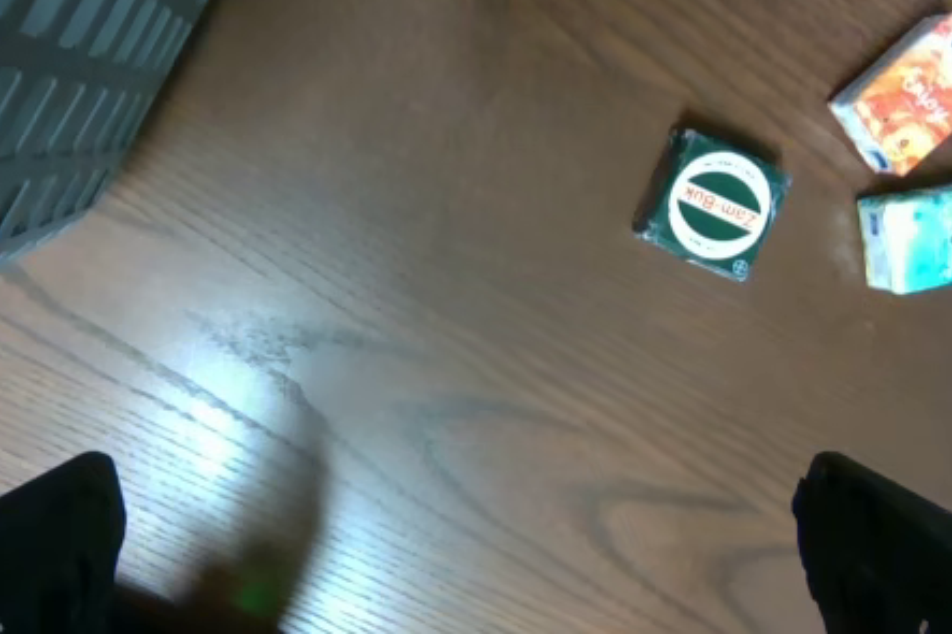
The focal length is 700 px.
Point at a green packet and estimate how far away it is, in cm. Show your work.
Location: (710, 211)
Edge pixels: (685, 259), (736, 148)
Span in the image = √((736 − 685)² + (259 − 148)²) = 122 px
Real span ≈ 6.3 cm
Depth = focal length × real span / span in the image = 700 × 6.3 / 122 = 36.1 cm
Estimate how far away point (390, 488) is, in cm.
39.4
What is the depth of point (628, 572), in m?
0.413
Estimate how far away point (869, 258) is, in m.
0.395
